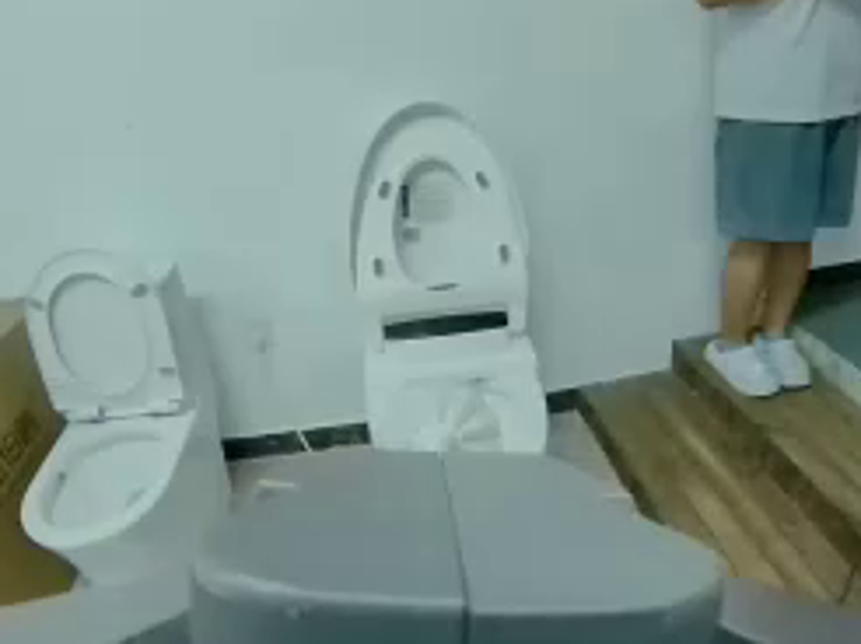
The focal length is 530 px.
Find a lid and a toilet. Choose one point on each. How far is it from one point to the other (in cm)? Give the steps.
Lid: at (92, 306), depth ≈ 112.4 cm
Toilet: at (435, 239), depth ≈ 132.2 cm
Offset across the image ≈ 83.0 cm
Depth offset = 132.2 - 112.4 = 19.8 cm
Straight-line distance = √(offset across the image² + depth offset²) = √(83.0² + 19.8²) = 85.3 cm
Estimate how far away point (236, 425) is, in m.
1.593
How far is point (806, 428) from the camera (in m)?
1.263
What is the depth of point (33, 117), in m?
1.131
